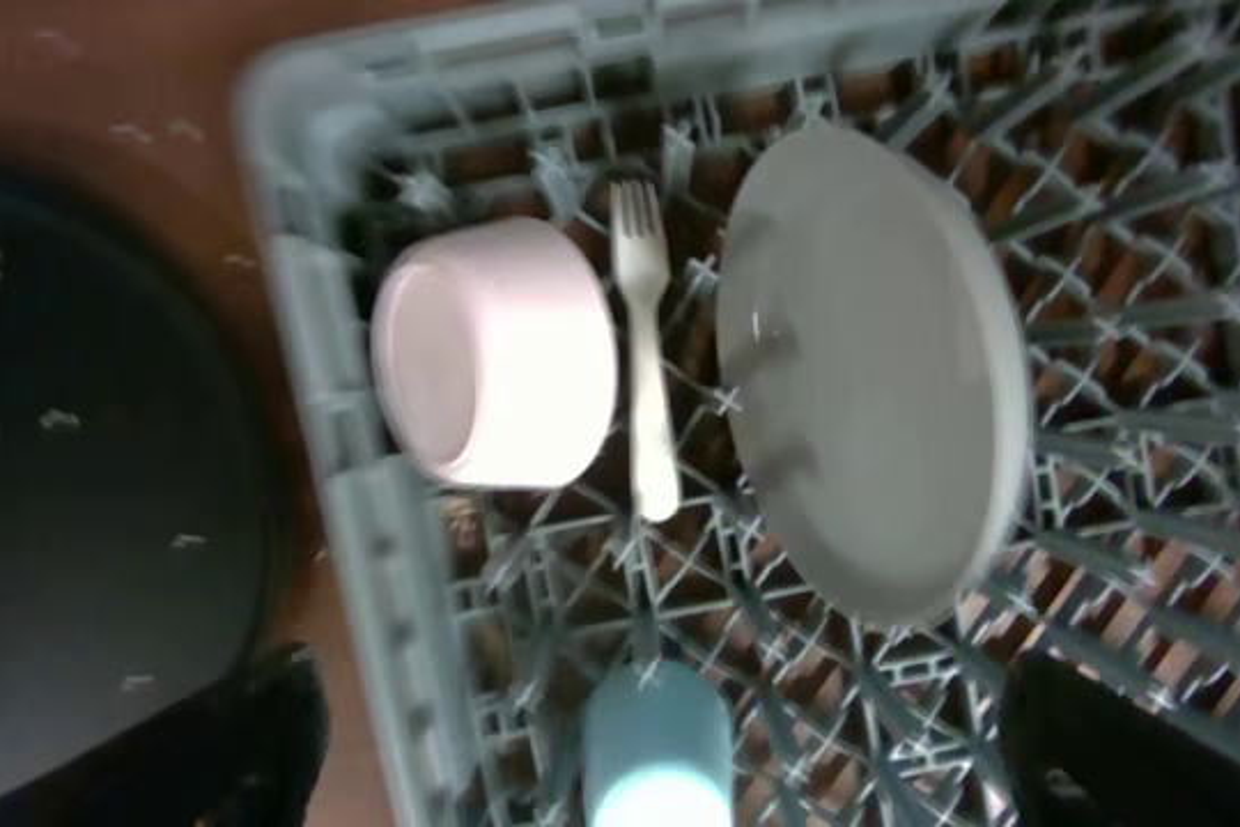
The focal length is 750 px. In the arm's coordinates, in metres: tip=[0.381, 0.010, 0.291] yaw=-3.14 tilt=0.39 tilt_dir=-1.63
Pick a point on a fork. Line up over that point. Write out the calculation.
Fork: at (641, 253)
Going straight down, the gripper lands at: (640, 463)
Gap right in the picture ≈ 0.000 m
Gap up in the picture ≈ 0.102 m
Picture right, in the arm's axes = (cos(yaw), sin(yaw)) = (cos(-3.14), sin(-3.14)) = (-1.000, -0.002)
Picture up, in the arm's axes = (-sin(yaw), cos(yaw)) = (0.002, -1.000)
Move = gap right × picture right + gap up × picture up = 0.000 × (-1.000, -0.002) + 0.102 × (0.002, -1.000) = (0.000, -0.102) m
Target = tip + move = (0.381, 0.010) + (0.000, -0.102) = (0.381, -0.092) m
Distance to move = √(0.000² + (-0.102)²) = 0.102 m
Lined up already (within 0.02 m)? 0.102 ≥ 0.02, so no
